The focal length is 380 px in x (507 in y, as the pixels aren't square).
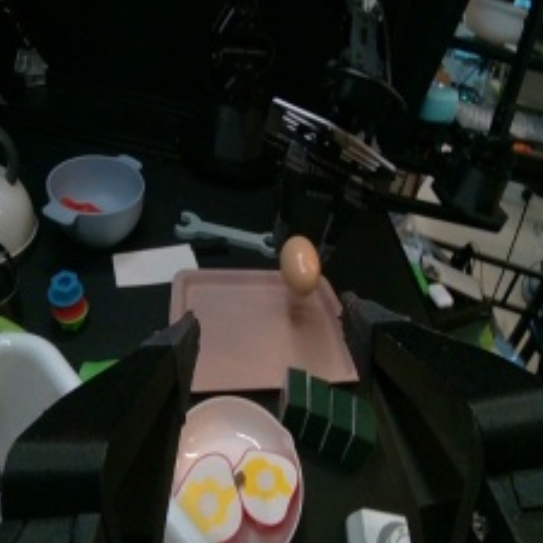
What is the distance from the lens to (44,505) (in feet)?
0.224

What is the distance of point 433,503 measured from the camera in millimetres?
102

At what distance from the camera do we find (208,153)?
0.603 meters

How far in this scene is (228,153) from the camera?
1.976ft

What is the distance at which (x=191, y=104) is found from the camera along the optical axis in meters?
0.737

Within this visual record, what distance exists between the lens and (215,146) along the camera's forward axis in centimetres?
60.1

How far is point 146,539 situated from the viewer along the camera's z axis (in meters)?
0.098
